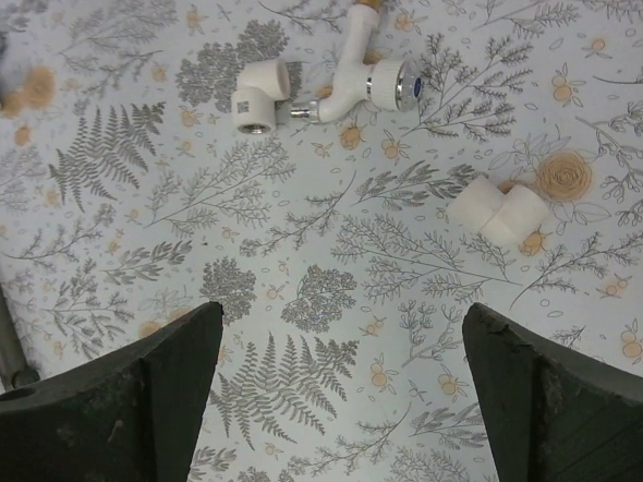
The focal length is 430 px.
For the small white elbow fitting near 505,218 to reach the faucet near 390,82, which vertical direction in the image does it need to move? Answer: Up.
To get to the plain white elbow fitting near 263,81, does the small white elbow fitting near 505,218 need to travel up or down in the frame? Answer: Up.
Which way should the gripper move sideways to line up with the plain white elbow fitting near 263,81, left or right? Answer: Left.
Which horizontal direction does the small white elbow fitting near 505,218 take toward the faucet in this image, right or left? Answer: Left.
